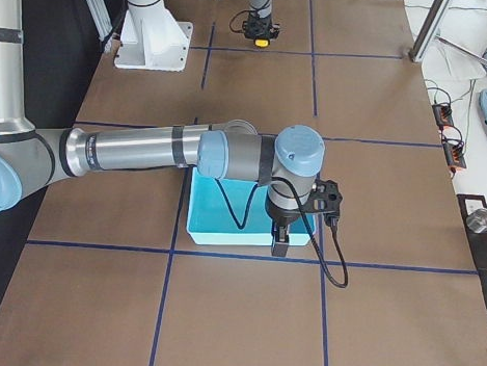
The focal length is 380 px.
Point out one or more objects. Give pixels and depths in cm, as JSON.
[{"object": "turquoise plastic bin", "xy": [221, 212], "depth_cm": 107.3}, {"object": "small metal cup", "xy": [480, 219], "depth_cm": 108.6}]
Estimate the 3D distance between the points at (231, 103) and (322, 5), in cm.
67.1
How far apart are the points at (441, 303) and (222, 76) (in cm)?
96.7
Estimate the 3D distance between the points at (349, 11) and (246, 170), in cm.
127.5
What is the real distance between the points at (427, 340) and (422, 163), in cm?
50.5
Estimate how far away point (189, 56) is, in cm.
144.7
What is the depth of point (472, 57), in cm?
156.2
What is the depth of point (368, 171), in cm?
117.0
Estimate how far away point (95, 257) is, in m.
1.015
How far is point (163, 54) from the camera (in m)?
1.438
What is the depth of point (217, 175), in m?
0.599
